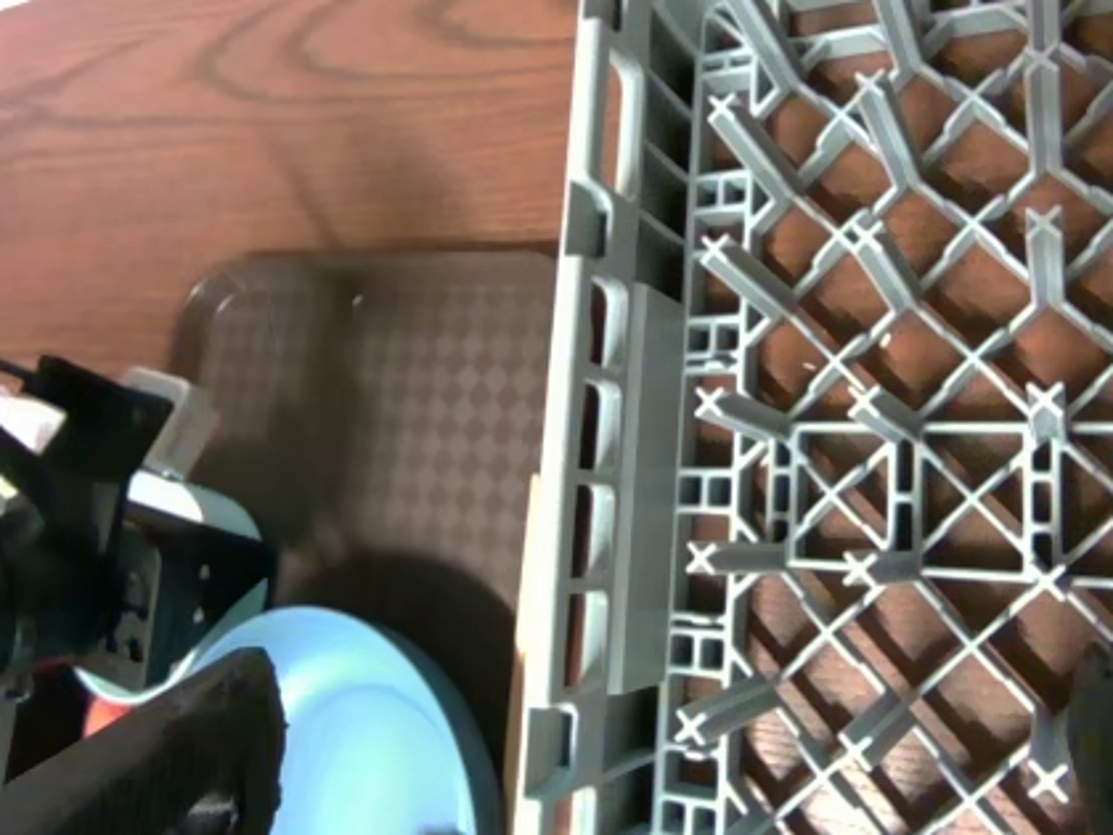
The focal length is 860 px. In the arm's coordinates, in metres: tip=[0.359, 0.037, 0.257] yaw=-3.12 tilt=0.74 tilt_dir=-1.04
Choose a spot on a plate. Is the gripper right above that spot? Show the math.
Plate: pixel (388, 780)
Where the gripper would land: (957, 621)
Gap right in the image ≈ -0.272 m
Gap up in the image ≈ -0.084 m
Image right, in the arm's axes = (cos(yaw), sin(yaw)) = (cos(-3.12), sin(-3.12)) = (-1.000, -0.022)
Image up, in the arm's axes = (-sin(yaw), cos(yaw)) = (0.022, -1.000)
Move = gap right × image right + gap up × image up = -0.272 × (-1.000, -0.022) + (-0.084) × (0.022, -1.000) = (0.270, 0.090) m
New position = tip + move = (0.359, 0.037) + (0.270, 0.090) = (0.629, 0.127) m
Length of the move = √(0.270² + 0.090²) = 0.285 m
Lined up (within 0.02 m)? 0.285 ≥ 0.02, so no
